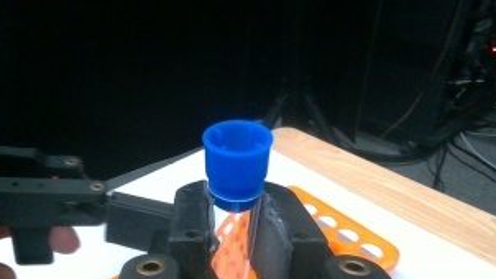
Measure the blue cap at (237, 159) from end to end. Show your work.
Actual size ≈ 2.0 cm
Opposite edges: (237, 120), (237, 210)
Apparent size = 210 - 120 = 90 px
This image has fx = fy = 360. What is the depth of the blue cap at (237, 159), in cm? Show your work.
Distance from the camera = focal length × actual size / apparent size = 360 × 2.0 / 90 = 8.0 cm
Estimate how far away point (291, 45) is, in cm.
139.5
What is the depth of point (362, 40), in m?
1.238
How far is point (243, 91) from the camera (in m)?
1.454
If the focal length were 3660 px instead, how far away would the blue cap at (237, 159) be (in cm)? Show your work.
Distance from the camera = focal length × actual size / apparent size = 3660 × 2.0 / 90 = 81.3 cm
